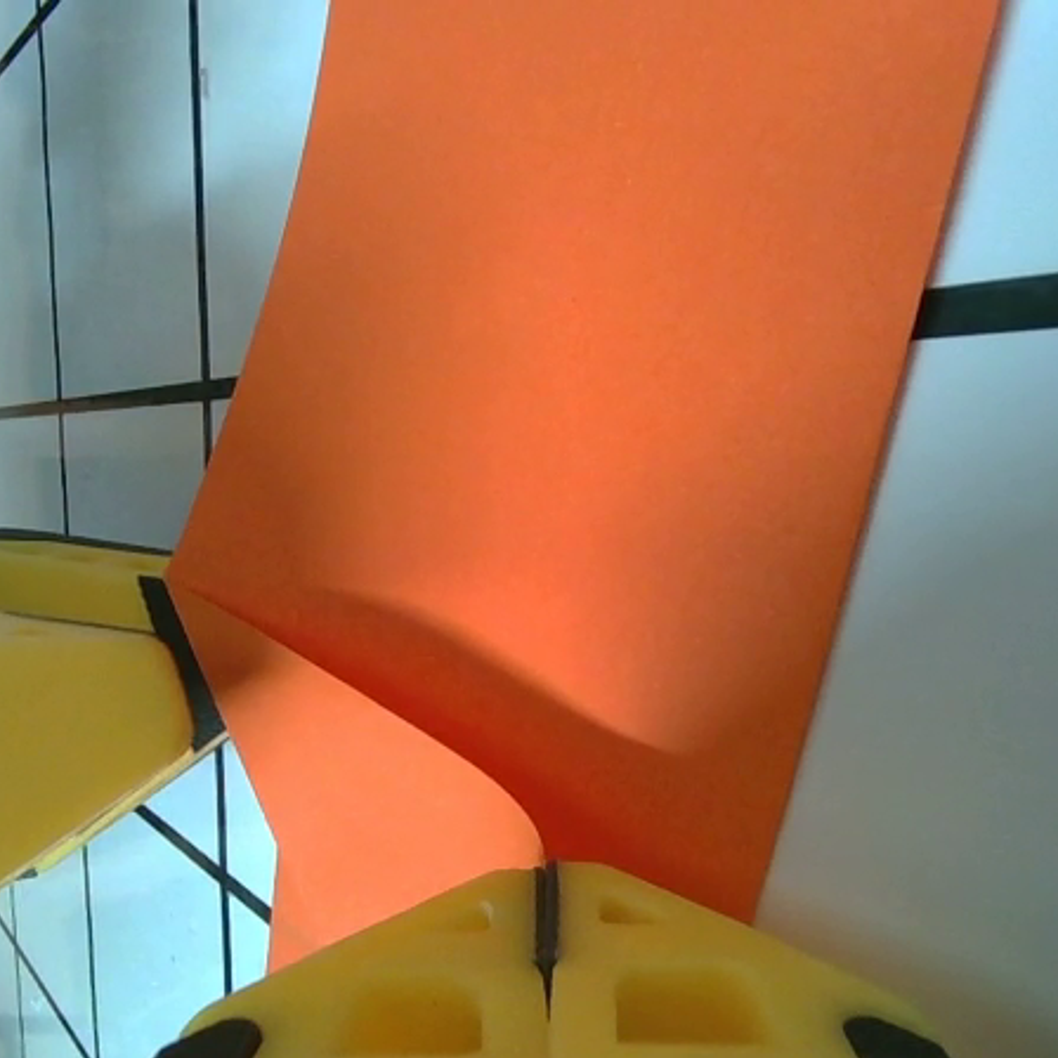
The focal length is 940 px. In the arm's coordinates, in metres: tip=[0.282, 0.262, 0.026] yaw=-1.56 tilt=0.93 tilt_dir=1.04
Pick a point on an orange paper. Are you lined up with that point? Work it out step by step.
Orange paper: pixel (541, 473)
Where the gripper would land if lowered vertically: (639, 887)
Gap right in the picture ≈ -0.012 m
Gap up in the picture ≈ 0.046 m
Picture right, in the arm's axes = (cos(yaw), sin(yaw)) = (cos(-1.56), sin(-1.56)) = (0.011, -1.000)
Picture up, in the arm's axes = (-sin(yaw), cos(yaw)) = (1.000, 0.011)
Move = gap right × picture right + gap up × picture up = -0.012 × (0.011, -1.000) + 0.046 × (1.000, 0.011) = (0.046, 0.013) m
Target = tip + move = (0.282, 0.262) + (0.046, 0.013) = (0.328, 0.275) m
Length of the move = √(0.046² + 0.013²) = 0.048 m
Lined up (within 0.02 m)? 0.048 ≥ 0.02, so no
